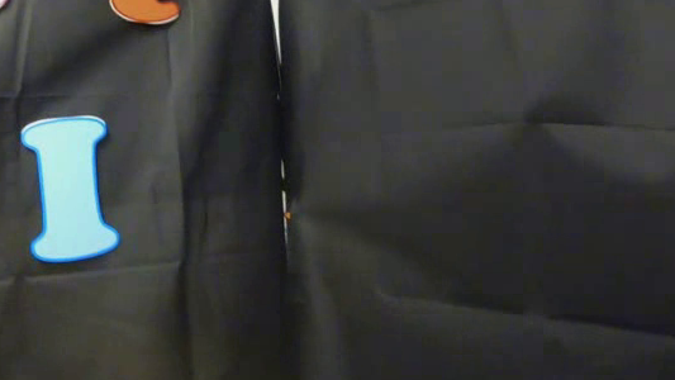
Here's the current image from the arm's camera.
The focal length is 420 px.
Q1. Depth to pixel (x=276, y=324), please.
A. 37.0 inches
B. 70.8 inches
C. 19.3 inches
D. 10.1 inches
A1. A

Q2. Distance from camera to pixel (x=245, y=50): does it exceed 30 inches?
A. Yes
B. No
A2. A

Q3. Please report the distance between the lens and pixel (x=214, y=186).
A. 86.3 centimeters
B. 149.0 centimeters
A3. A

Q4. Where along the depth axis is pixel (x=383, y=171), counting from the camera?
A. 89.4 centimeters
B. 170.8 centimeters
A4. A

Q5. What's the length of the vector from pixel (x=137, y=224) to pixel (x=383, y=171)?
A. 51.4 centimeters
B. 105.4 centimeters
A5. A

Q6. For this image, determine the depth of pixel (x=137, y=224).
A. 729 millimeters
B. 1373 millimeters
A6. A

